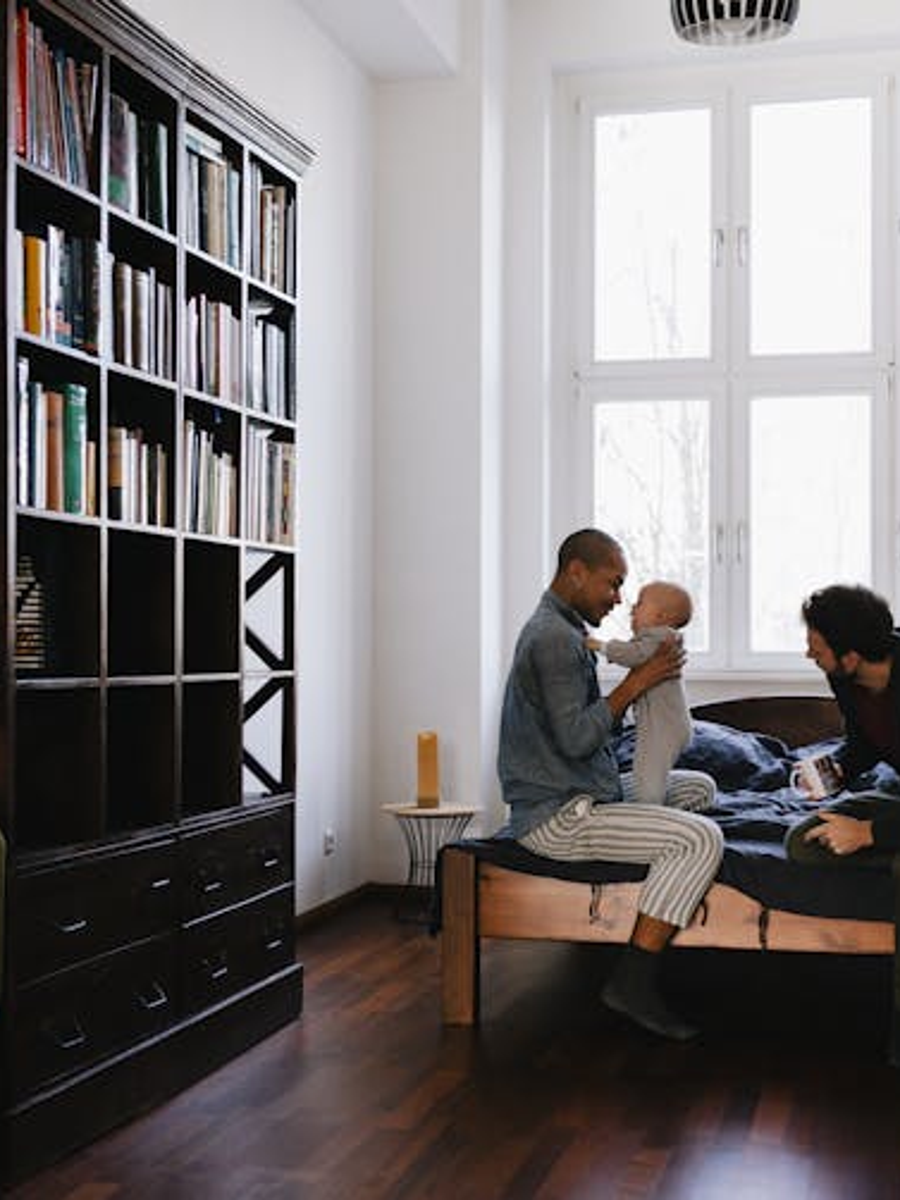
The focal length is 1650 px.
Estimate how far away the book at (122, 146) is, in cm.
368.6
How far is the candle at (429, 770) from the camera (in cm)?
582.8
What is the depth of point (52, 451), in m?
3.33
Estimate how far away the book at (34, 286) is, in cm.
327.0
